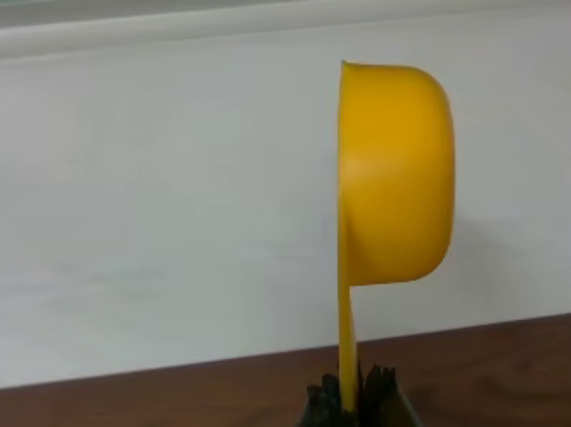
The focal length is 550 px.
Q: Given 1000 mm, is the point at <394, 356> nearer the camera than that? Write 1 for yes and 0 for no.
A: 1
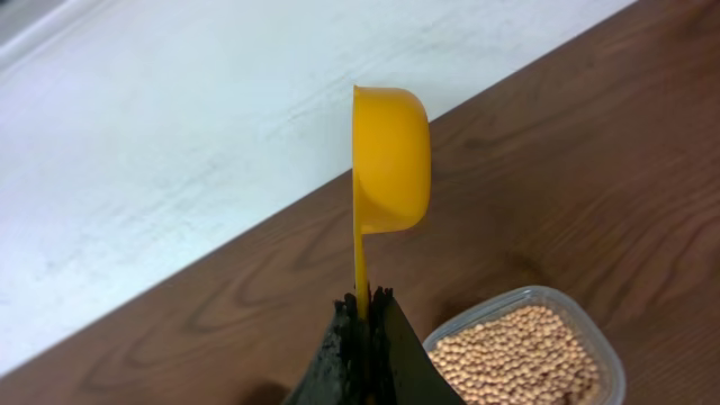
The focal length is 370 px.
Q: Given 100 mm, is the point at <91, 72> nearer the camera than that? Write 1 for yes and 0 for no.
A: 0
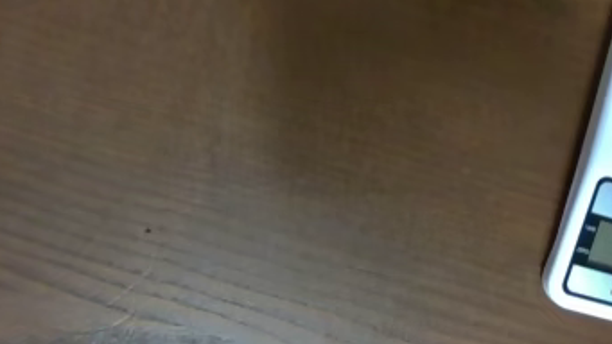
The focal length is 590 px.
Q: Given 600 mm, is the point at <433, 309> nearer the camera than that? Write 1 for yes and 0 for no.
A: 1
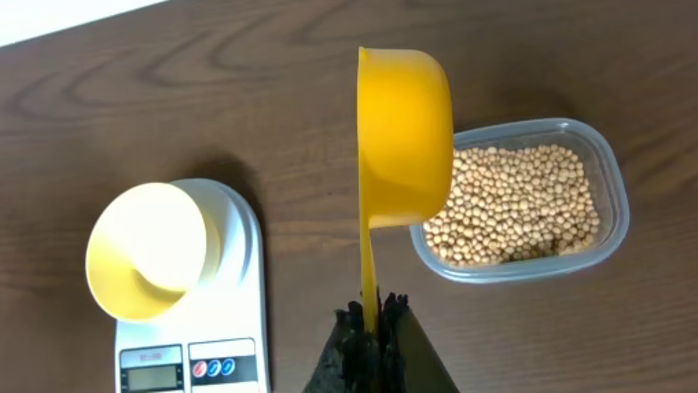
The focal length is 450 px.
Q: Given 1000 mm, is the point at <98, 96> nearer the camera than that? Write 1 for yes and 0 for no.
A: 1
